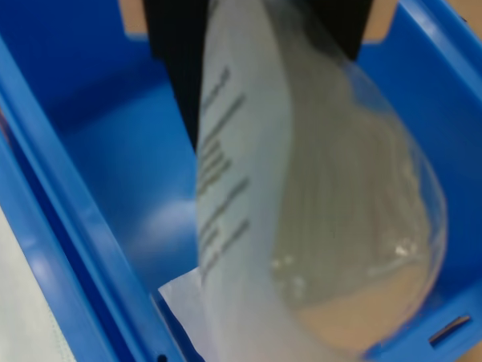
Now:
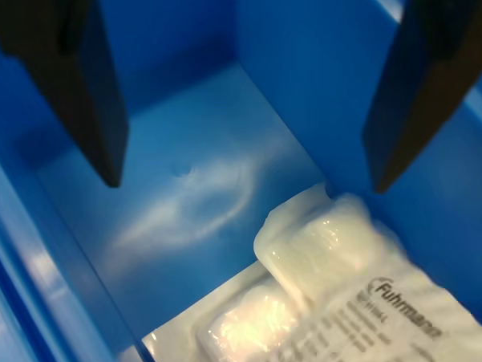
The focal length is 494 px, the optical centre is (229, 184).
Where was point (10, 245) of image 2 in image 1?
[50, 175]
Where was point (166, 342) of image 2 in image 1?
[180, 292]
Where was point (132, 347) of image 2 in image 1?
[150, 294]
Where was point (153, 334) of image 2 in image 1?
[169, 284]
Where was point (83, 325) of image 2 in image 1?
[111, 243]
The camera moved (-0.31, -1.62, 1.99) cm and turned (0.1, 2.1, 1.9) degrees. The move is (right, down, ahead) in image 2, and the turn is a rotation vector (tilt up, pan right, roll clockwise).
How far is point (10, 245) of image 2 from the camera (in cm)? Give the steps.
In image 1: (50, 175)
Lens distortion: small
With the camera's turn undone = (50, 175) rotated by (-0.1, -2.1, -1.9) degrees = (29, 182)
Parallax in y = 182 − 245 = -63 px
Pixels from centre = 182 − 184 = -2 px
Depth = (focal length × move down − pixels from centre × move ahead) ÷ parallax = (494 × (-1.62) − (-2) × 1.99) ÷ (-63) = (-800.28 − (-3.98)) ÷ (-63) = -796.3 ÷ (-63) = 12.6 cm
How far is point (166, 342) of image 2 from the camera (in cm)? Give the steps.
In image 1: (180, 292)
Lens distortion: small
With the camera's turn undone = (180, 292) rotated by (-0.1, -2.1, -1.9) degrees = (165, 295)
Parallax in y = 295 − 342 = -47 px
Pixels from centre = 295 − 184 = 111 px
Depth = (focal length × move down − pixels from centre × move ahead) ÷ parallax = (494 × (-1.62) − 111 × 1.99) ÷ (-47) = (-800.28 − 220.89) ÷ (-47) = -1021.17 ÷ (-47) = 21.7 cm
